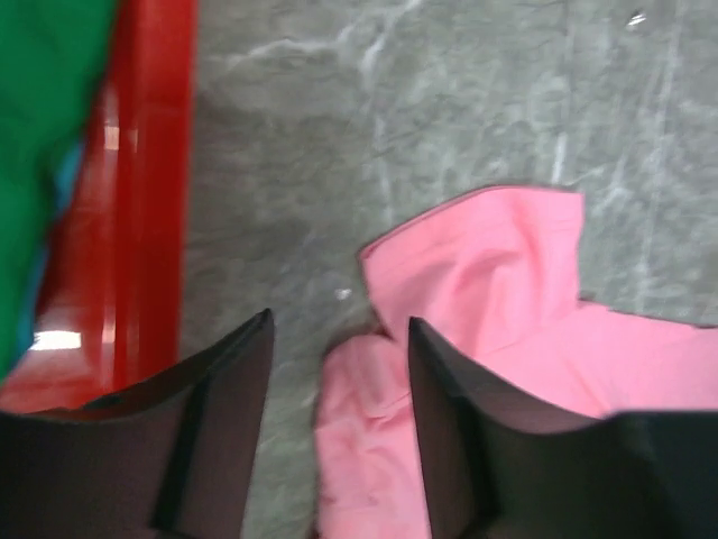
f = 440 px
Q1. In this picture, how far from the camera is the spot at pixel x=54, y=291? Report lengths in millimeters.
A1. roughly 176 mm

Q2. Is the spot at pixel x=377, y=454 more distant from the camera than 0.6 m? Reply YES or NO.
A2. NO

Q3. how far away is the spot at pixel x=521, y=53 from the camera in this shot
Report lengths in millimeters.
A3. roughly 247 mm

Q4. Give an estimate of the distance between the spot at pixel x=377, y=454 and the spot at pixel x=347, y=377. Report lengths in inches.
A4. roughly 2.7 in

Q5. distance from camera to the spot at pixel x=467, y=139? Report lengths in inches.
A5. roughly 9.7 in

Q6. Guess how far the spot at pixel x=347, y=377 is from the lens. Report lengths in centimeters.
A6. roughly 24.2 cm

